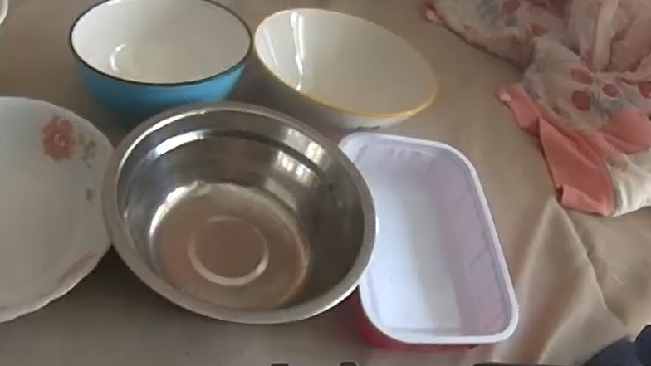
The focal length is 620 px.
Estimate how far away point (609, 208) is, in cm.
52.7
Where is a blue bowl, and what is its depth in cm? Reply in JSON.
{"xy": [150, 52], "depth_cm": 47.4}
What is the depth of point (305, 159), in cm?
41.6
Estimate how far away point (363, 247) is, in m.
0.364
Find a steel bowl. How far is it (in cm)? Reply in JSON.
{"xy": [233, 209], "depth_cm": 41.8}
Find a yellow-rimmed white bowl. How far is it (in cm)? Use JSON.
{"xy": [340, 70], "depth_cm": 51.0}
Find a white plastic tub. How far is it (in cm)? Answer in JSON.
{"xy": [436, 284], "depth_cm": 42.7}
